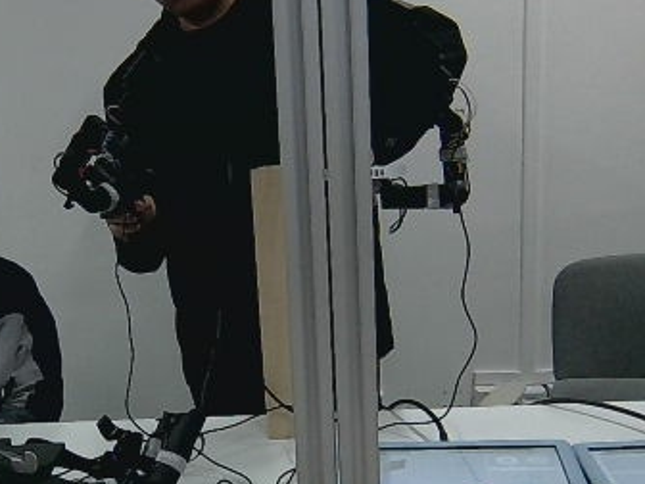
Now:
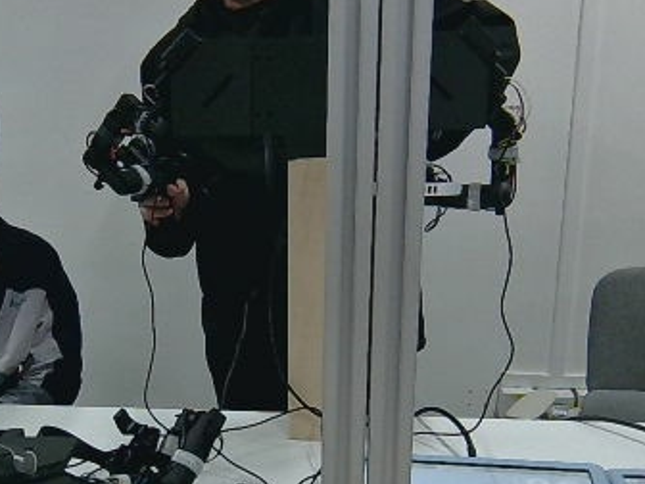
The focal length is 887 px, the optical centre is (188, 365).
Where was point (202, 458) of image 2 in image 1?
[185, 457]
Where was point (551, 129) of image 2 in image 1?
[505, 132]
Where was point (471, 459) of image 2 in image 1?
[443, 444]
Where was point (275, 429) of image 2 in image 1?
[254, 429]
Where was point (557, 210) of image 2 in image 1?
[516, 211]
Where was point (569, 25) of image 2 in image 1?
[514, 34]
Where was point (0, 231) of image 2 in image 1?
out of view
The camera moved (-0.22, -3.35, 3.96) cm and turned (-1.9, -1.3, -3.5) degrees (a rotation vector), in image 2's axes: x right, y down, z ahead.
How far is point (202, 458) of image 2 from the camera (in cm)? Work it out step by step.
In image 1: (185, 457)
Lens distortion: small
Without the rotation = (185, 457) rotated by (1.9, 1.3, 3.5) degrees = (200, 428)
Disparity in y = 428 - 458 = -30 px
Pixels from centre = 428 - 365 = 63 px
Depth = (focal length * move down - pixels from centre * move ahead) / disparity = (887 * (-3.35) - 63 * 3.96) / (-30) = (-2971.45 - 249.48) / (-30) = -3220.93 / (-30) = 107.4 cm
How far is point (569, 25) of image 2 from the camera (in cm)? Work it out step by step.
In image 1: (514, 34)
Lens distortion: small
Without the rotation = (514, 34) rotated by (1.9, 1.3, 3.5) degrees = (562, 19)
Disparity in x = 562 - 569 = -7 px, too small to triangulate
Estimated depth ≈ 229.9 cm
